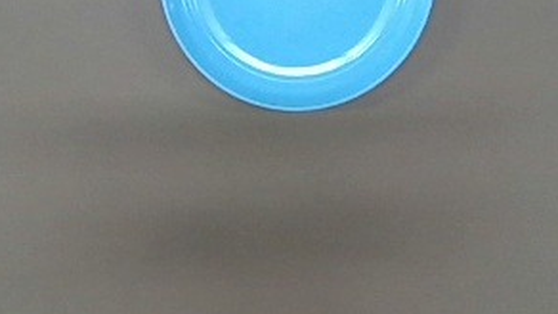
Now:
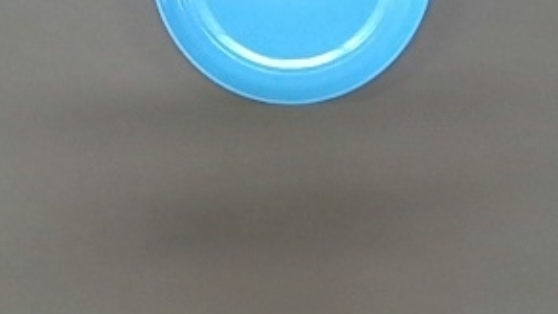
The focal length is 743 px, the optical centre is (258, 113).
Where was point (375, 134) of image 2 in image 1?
[377, 142]
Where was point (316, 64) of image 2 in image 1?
[320, 71]
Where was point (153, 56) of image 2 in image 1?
[160, 63]
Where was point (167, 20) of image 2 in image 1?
[174, 27]
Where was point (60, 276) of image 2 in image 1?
[65, 280]
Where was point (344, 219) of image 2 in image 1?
[347, 225]
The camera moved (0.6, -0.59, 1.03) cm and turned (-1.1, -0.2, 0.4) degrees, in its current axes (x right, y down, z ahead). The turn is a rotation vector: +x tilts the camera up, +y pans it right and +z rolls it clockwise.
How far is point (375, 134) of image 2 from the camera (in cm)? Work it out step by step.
Same point in image 1: (377, 142)
Lens distortion: small
Corrected for the turn = (377, 142) rotated by (1.1, 0.2, -0.4) degrees = (380, 127)
Disparity in y = 127 − 134 = -7 px, too small to triangulate
Depth ≈ 56.5 cm
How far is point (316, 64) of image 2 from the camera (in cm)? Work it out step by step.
Same point in image 1: (320, 71)
Lens distortion: small
Corrected for the turn = (320, 71) rotated by (1.1, 0.2, -0.4) degrees = (322, 56)
Disparity in y = 56 − 64 = -8 px, too small to triangulate
Depth ≈ 54.6 cm
